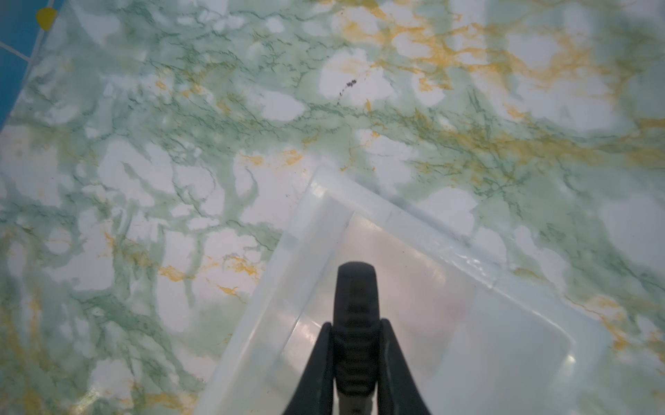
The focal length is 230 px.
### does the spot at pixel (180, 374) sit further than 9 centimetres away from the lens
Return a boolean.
True

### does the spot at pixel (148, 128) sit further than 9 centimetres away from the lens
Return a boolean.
True

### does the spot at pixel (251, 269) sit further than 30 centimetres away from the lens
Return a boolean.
False

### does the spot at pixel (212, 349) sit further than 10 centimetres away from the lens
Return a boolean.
True

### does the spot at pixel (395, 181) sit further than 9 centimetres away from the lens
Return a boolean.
True

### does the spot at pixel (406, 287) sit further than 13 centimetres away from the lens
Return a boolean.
True

